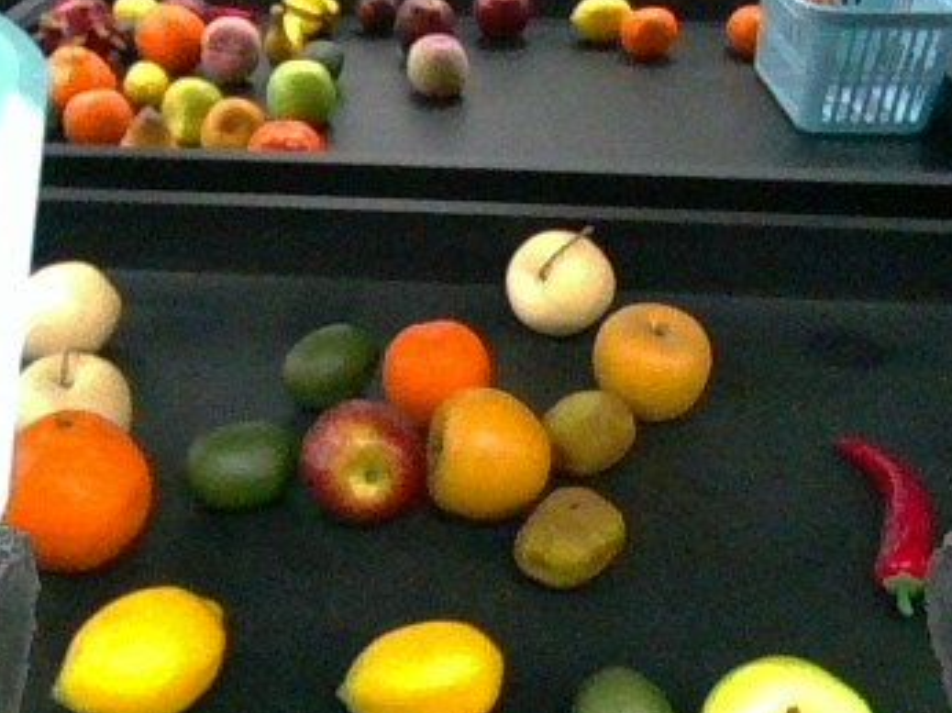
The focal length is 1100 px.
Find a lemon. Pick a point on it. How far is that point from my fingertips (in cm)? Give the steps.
Where the fingertips would meet: at (469, 574), depth ≈ 10.0 cm
Lemon: at (425, 681), depth ≈ 57.2 cm
Forward = object depth − fingertip depth = 57.2 − 10.0 = 47.2 cm
Right of the fingertips ≈ 1.4 cm
Down from the fingertips ≈ 16.2 cm
Total distance = √(forward² + right² + down²) = √(47.2² + 1.4² + 16.2²) = 49.9 cm
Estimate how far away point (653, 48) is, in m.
1.719
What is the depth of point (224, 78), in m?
1.593
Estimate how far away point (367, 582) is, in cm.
68.6
